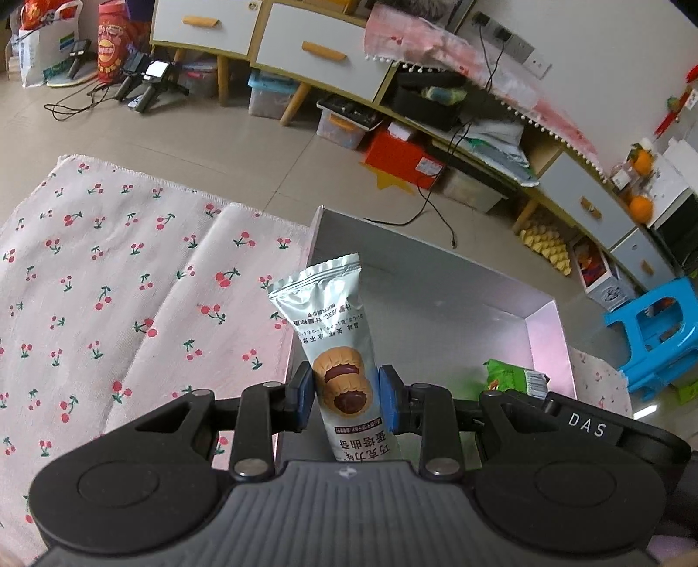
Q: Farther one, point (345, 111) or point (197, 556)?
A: Point (345, 111) is further.
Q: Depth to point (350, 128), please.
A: The depth is 86.7 cm.
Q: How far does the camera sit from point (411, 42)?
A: Point (411, 42) sits about 61.2 cm away.
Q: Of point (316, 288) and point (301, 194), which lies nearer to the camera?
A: Point (316, 288), I think.
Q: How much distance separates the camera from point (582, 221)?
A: Somewhere near 88.7 cm.
